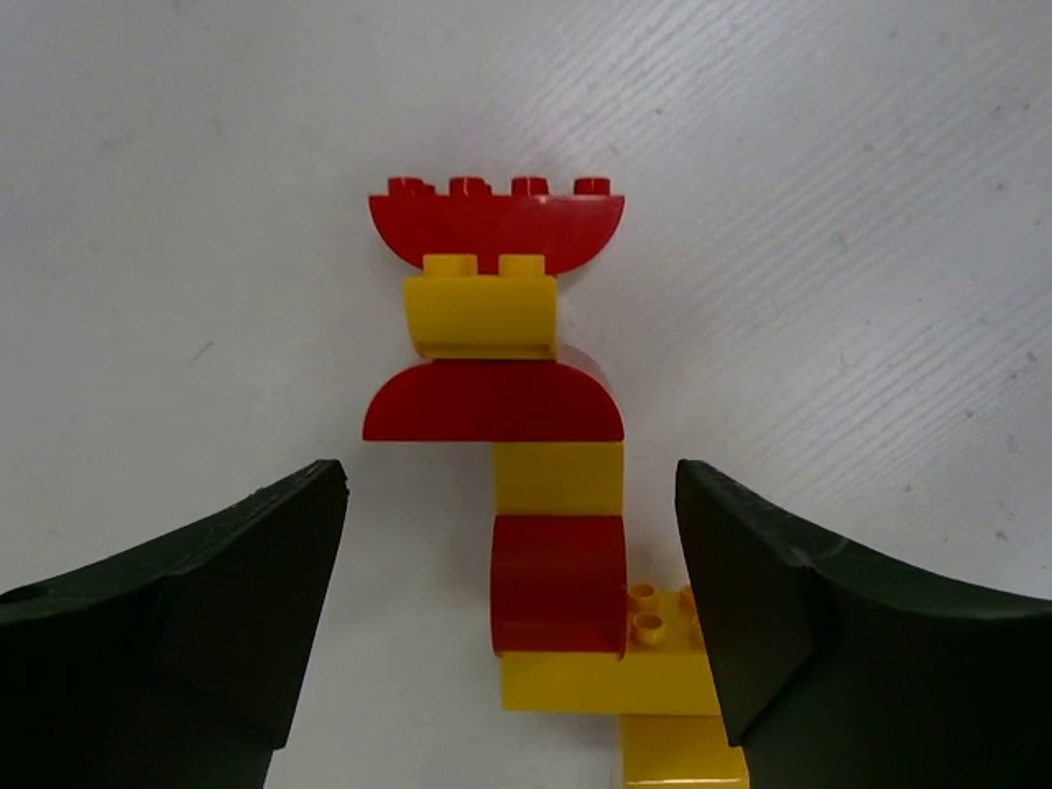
i want the yellow brick seen at (538, 477) where the yellow lego seen at (466, 313) is. how far left/right, up/down and forward/back in camera terms? Answer in mm. Use signs: + is right and down and forward.
=> (-15, -37, -23)
can you tell me if the yellow brick seen at (538, 477) is down or up from the red lego seen at (567, 229) in the picture?
=> down
Can you confirm whether the yellow lego seen at (466, 313) is narrower than 30 mm? (yes/no)
=> Yes.
